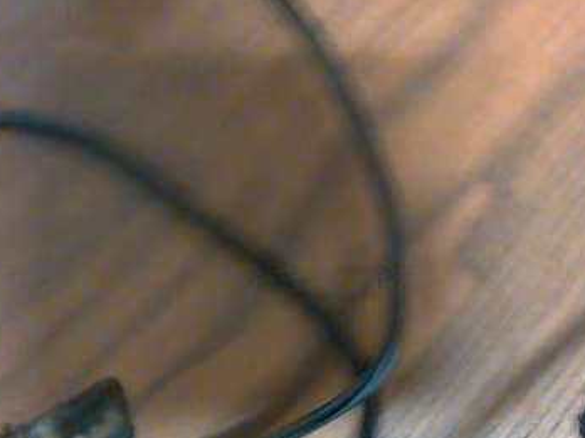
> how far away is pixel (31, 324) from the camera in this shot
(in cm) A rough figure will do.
14
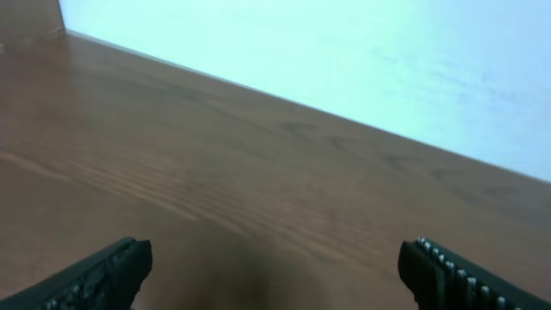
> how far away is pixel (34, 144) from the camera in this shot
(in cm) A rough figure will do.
35
